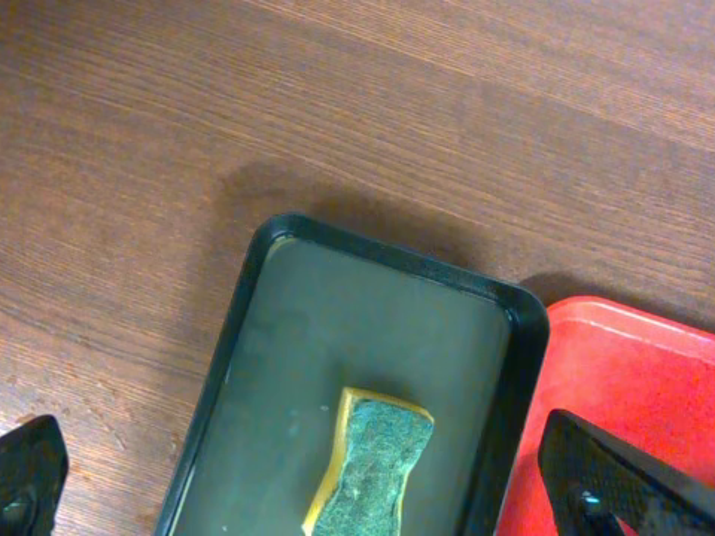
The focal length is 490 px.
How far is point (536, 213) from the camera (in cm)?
34.4
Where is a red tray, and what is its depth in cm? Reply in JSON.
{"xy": [668, 384], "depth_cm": 33.0}
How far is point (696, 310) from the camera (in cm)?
34.0
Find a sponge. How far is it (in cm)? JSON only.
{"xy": [383, 425], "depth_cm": 29.3}
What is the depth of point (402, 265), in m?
0.32
